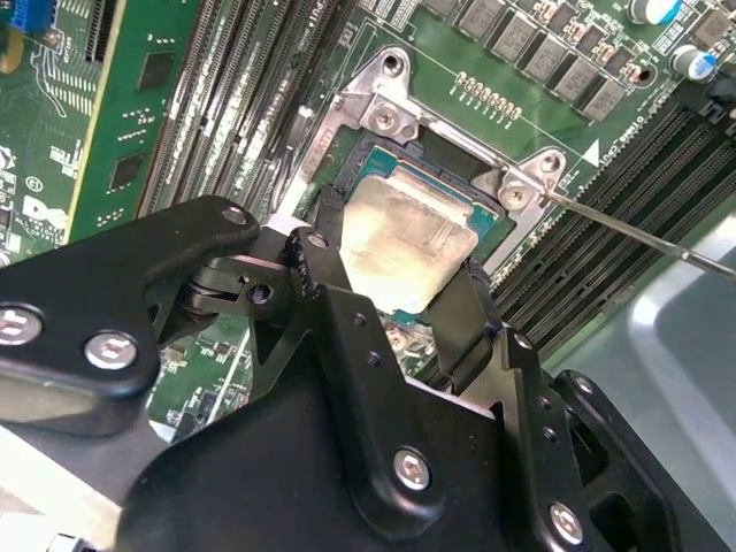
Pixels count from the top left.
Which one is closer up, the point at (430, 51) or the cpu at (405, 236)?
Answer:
I'd say the point at (430, 51).
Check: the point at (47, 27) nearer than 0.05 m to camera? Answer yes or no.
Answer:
No.
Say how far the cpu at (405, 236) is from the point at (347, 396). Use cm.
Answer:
About 7.9 cm apart.
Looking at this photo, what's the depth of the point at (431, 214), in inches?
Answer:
5.4 in, roughly.
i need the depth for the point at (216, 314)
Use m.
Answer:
That's 0.101 m.
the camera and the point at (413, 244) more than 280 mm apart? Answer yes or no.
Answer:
No.
